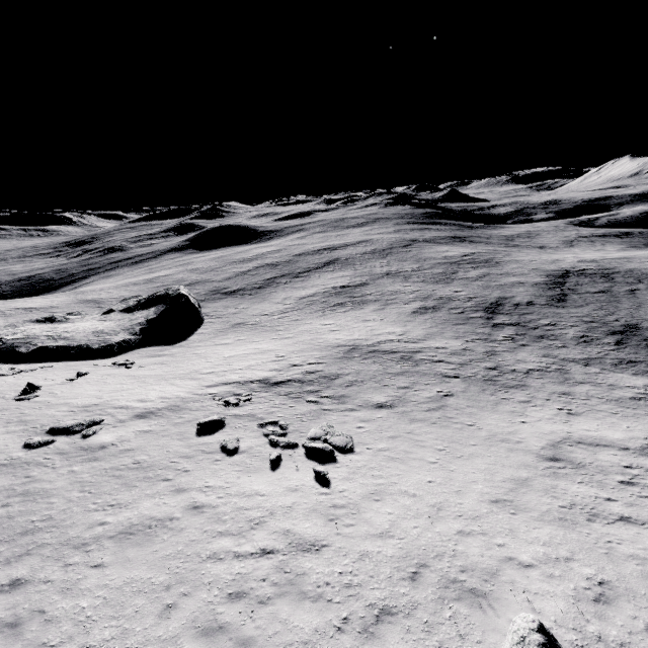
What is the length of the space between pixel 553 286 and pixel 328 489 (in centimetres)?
4424

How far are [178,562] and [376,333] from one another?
83.3 ft

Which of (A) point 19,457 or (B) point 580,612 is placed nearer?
(B) point 580,612

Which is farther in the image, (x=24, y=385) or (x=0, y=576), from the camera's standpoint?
(x=24, y=385)

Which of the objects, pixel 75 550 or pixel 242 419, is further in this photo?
pixel 242 419

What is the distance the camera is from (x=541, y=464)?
1363 centimetres

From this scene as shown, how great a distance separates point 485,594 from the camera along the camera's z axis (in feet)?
25.6

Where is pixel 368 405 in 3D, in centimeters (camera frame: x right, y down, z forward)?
(254, 470, 1867)

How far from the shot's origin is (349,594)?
764 cm

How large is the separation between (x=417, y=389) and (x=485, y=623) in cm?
1381

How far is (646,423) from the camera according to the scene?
1759 centimetres

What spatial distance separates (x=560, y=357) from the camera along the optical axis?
1038 inches

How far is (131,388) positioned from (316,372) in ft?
39.8

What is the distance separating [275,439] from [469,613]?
358 inches

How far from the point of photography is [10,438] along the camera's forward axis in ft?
46.5

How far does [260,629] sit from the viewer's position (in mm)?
6879

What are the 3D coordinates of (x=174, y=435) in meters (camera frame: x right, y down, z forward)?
(-6.87, 5.15, 14.91)

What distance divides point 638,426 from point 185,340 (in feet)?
128

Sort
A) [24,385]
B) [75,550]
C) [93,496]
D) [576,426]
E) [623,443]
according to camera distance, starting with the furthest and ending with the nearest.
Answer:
[24,385]
[576,426]
[623,443]
[93,496]
[75,550]

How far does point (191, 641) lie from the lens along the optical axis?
664 cm

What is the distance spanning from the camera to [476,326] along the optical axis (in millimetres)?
33031

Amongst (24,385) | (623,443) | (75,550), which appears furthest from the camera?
(24,385)

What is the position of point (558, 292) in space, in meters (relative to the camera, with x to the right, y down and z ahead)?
(29.12, -3.96, 40.25)
